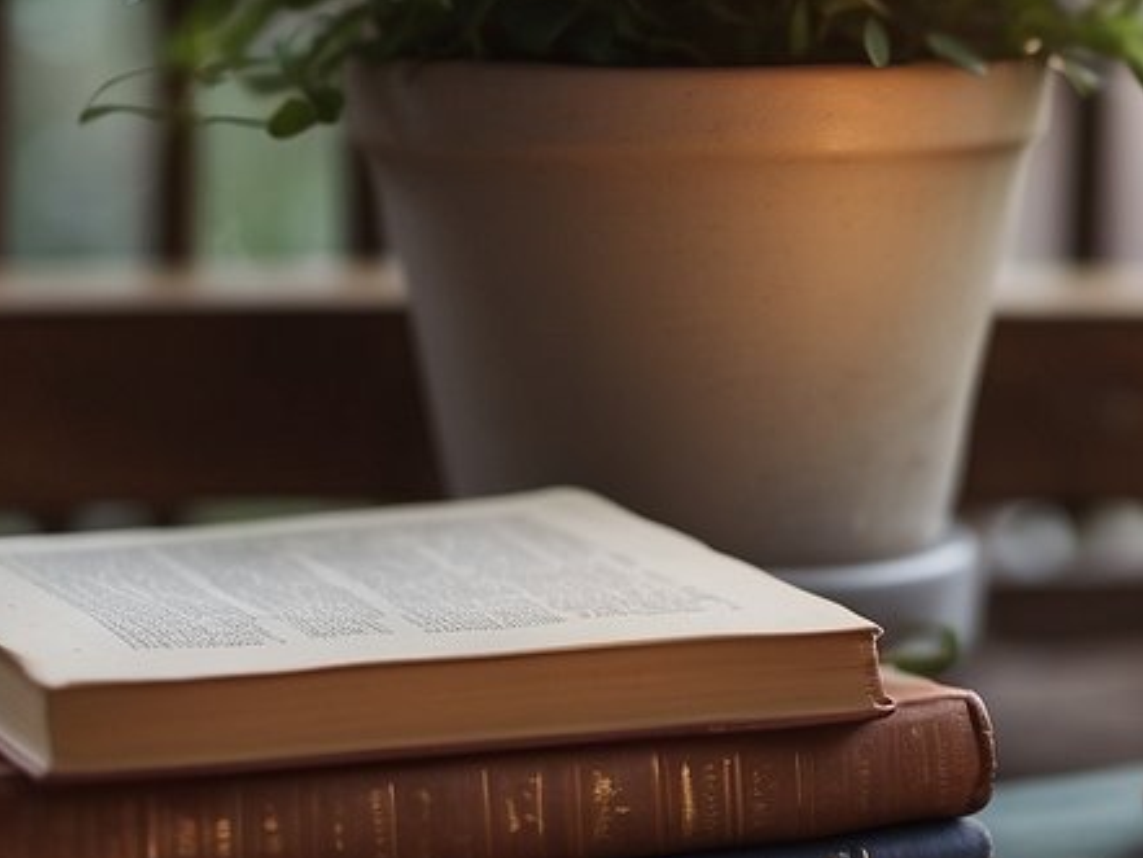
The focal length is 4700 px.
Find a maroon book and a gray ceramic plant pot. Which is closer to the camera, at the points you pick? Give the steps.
Maroon book: pixel (320, 815), depth ≈ 90.3 cm
Gray ceramic plant pot: pixel (706, 286), depth ≈ 111.9 cm
Comparison: 90.3 < 111.9
Closer: maroon book
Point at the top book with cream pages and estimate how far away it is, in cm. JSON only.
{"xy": [353, 638], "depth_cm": 92.4}
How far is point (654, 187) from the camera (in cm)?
111.0
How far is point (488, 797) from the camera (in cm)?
91.5
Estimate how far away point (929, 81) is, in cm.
111.6
